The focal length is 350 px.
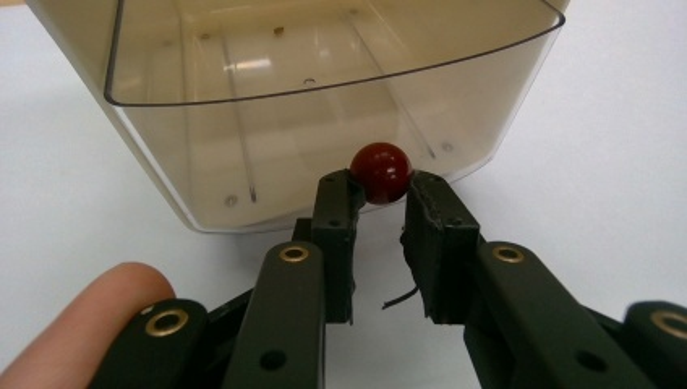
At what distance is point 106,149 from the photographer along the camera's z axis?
7.20 inches

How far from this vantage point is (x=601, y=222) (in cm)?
15.6

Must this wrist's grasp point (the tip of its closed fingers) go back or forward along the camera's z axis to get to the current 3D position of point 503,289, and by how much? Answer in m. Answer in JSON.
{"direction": "back", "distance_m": 0.051}

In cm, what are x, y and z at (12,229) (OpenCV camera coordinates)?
(-14.8, 1.5, 15.6)

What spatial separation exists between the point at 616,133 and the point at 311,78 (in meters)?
0.173

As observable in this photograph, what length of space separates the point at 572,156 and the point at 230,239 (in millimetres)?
173

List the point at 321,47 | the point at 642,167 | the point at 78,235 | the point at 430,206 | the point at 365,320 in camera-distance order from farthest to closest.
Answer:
the point at 321,47 > the point at 642,167 > the point at 78,235 > the point at 365,320 > the point at 430,206

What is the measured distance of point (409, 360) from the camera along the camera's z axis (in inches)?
4.88

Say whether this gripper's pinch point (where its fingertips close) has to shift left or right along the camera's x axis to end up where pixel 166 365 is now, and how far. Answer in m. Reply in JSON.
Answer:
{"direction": "left", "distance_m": 0.035}

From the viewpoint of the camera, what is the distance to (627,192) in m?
0.166

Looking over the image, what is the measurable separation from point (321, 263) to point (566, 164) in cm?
16.0

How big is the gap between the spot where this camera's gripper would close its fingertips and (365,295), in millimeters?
40

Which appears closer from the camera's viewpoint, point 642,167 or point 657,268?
point 657,268

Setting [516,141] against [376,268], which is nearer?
[376,268]

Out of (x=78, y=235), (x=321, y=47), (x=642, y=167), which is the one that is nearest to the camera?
(x=78, y=235)

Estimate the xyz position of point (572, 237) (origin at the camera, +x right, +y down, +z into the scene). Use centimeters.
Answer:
(10.0, 1.9, 15.2)

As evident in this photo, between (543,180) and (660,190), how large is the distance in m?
0.054

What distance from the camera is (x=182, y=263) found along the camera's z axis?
14.6 centimetres

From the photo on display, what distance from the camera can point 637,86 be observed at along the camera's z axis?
21.1cm

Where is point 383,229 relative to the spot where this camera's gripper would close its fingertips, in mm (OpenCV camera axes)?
(8, 8, 41)

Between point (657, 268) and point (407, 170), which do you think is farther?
point (657, 268)

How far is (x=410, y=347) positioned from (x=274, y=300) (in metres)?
0.084

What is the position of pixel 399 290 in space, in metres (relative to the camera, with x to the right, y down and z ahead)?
(0.022, 0.038, 0.139)

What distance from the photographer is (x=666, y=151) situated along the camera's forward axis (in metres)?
0.181

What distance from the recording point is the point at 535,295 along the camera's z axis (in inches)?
2.36

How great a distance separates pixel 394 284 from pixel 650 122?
176 millimetres

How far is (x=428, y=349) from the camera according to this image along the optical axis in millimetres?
126
